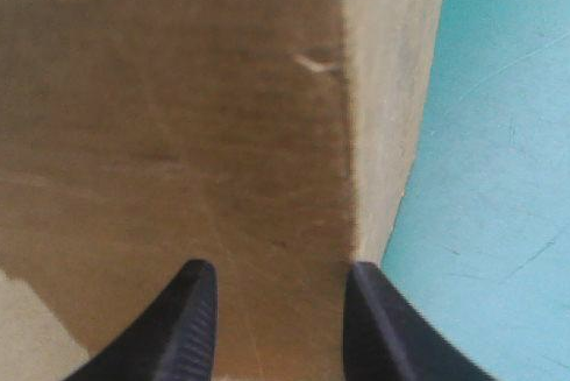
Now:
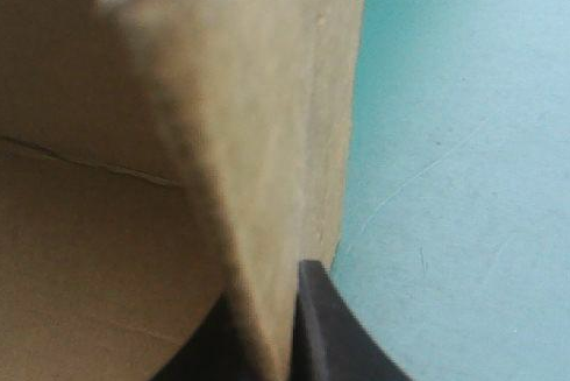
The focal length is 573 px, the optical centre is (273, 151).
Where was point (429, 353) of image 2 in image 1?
[505, 196]
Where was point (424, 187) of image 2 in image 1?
[522, 69]
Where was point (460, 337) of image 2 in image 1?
[534, 187]
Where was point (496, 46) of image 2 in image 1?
out of view
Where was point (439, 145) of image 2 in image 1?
[542, 36]
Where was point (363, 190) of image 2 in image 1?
[466, 68]
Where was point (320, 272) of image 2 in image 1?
on the gripper
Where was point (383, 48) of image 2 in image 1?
out of view
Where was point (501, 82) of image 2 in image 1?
out of view
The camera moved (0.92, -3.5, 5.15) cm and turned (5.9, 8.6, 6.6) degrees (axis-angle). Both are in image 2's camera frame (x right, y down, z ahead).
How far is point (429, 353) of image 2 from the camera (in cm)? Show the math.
Same point in image 1: (505, 196)
Lens distortion: small
Without the rotation = (505, 196) rotated by (-5.9, -8.6, -6.6) degrees = (419, 231)
Shift in y = 231 − 353 = -122 px
Pixels from centre = 231 − 151 = 80 px
Depth = (focal length × move down − pixels from centre × move ahead) / shift = (573 × (-3.5) − 80 × 5.15) / (-122) = (-2005.5 − 412) / (-122) = -2417.5 / (-122) = 19.8 cm
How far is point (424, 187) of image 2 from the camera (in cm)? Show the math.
Same point in image 1: (522, 69)
Lens distortion: small
Without the rotation = (522, 69) rotated by (-5.9, -8.6, -6.6) degrees = (416, 110)
Shift in y = 110 − 187 = -77 px
Pixels from centre = 110 − 151 = -41 px
Depth = (focal length × move down − pixels from centre × move ahead) / shift = (573 × (-3.5) − (-41) × 5.15) / (-77) = (-2005.5 − (-211.15)) / (-77) = -1794.35 / (-77) = 23.3 cm
